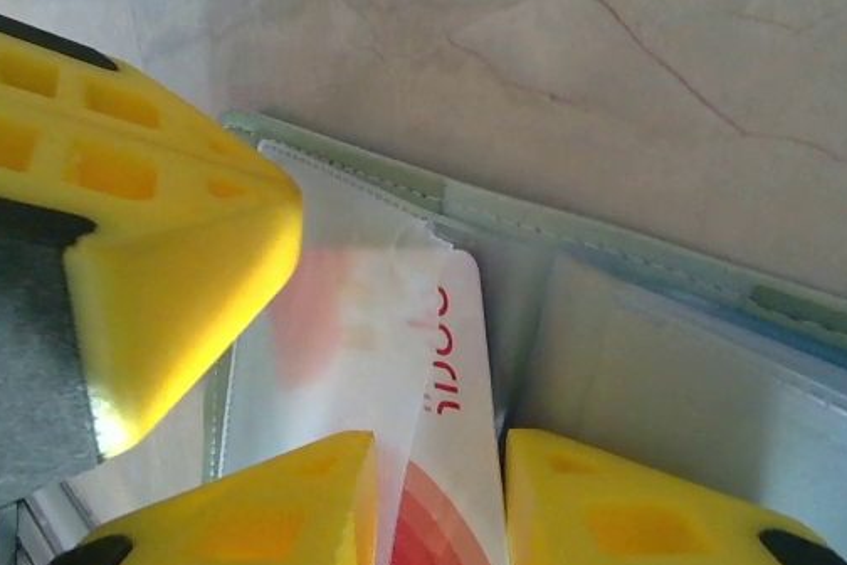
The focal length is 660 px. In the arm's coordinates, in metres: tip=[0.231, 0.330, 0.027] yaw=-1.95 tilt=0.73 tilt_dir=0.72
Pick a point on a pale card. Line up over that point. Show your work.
Pale card: pixel (446, 483)
Going straight down, the gripper lands at: (466, 446)
Error right in the image: about -0.004 m
Error up in the image: about -0.007 m
Image right, in the arm's axes = (cos(yaw), sin(yaw)) = (cos(-1.95), sin(-1.95)) = (-0.370, -0.929)
Image up, in the arm's axes = (-sin(yaw), cos(yaw)) = (0.929, -0.370)
Move = error right * image right + error up * image up = -0.004 * (-0.370, -0.929) + (-0.007) * (0.929, -0.370) = (-0.005, 0.006) m
New position = tip + move = (0.231, 0.330) + (-0.005, 0.006) = (0.226, 0.336) m
Distance to move = sqrt((-0.005)^2 + 0.006^2) = 0.008 m
Lined up already (within 0.02 m)? 0.008 < 0.02, so yes
